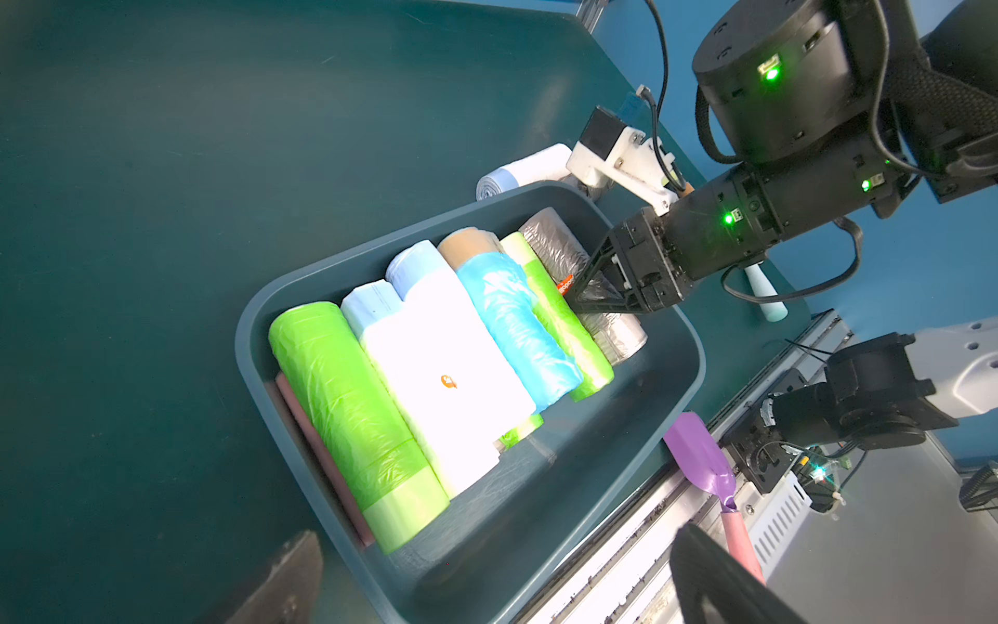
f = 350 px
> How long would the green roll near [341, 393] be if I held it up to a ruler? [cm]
14.2 centimetres
